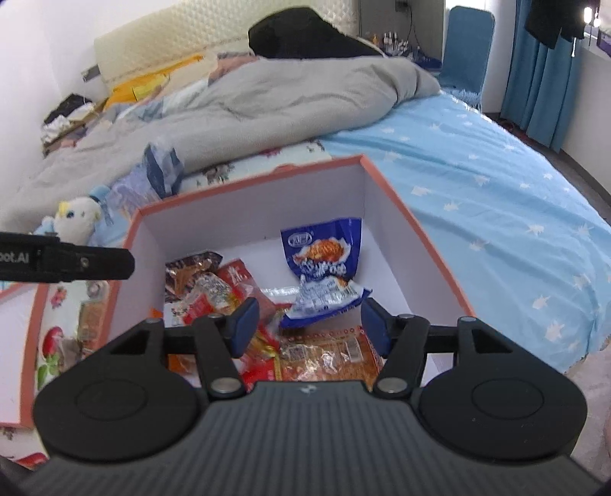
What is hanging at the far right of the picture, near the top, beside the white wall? A blue curtain
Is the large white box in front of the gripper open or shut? Open at the top
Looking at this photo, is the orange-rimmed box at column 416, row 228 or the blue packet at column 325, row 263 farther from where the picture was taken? the blue packet
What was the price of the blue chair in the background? The price of the chair cannot be determined from the photo.
